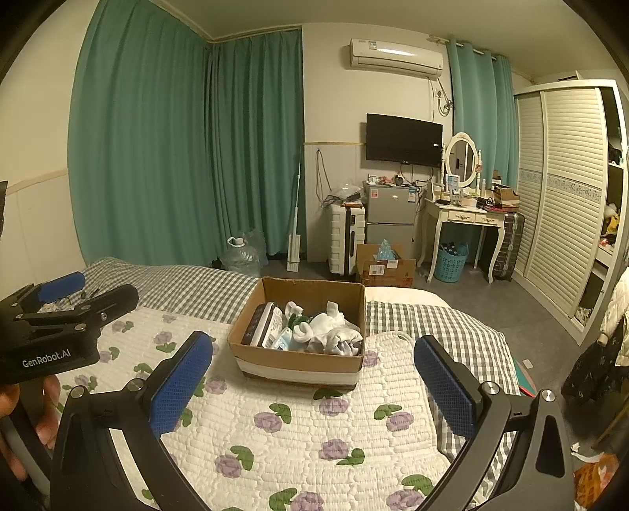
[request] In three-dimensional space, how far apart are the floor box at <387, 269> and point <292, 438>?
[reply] 145.8 cm.
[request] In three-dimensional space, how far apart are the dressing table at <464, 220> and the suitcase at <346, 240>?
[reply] 103.3 cm.
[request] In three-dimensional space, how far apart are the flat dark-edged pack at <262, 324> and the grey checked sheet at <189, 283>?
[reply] 37.3 cm.
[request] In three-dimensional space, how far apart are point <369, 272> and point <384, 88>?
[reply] 168.8 cm.
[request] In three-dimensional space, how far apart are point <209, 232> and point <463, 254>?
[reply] 239.8 cm.
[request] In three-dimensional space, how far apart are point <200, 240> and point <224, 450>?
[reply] 202.2 cm.
